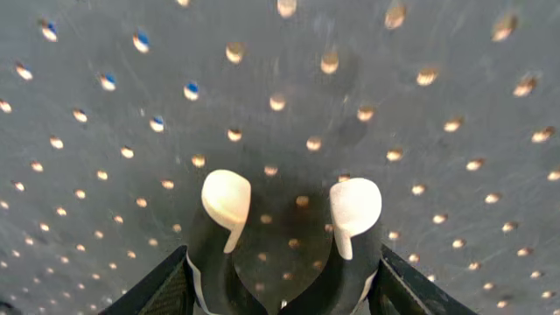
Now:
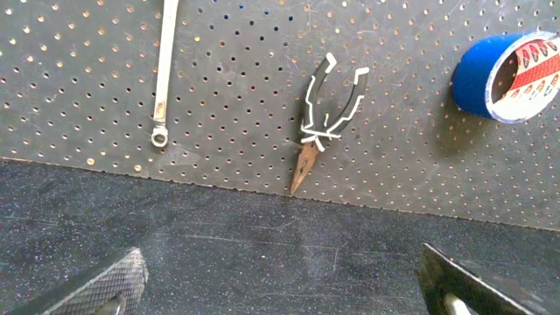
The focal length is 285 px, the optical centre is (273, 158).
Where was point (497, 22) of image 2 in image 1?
out of view
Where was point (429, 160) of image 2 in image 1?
out of view
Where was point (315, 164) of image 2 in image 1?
out of view
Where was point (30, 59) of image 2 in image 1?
out of view
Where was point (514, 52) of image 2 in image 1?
out of view
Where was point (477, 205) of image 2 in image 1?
out of view
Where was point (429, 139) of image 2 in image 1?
out of view
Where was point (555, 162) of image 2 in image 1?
out of view
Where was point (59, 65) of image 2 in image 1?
out of view
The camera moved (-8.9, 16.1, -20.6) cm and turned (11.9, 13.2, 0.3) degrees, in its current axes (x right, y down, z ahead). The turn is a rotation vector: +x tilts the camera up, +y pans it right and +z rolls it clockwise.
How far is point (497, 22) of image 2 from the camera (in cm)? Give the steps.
In image 1: out of view, so can't triangulate
Estimated depth ≈ 31.4 cm
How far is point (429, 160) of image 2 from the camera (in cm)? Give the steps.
In image 1: out of view, so can't triangulate
Estimated depth ≈ 37.7 cm
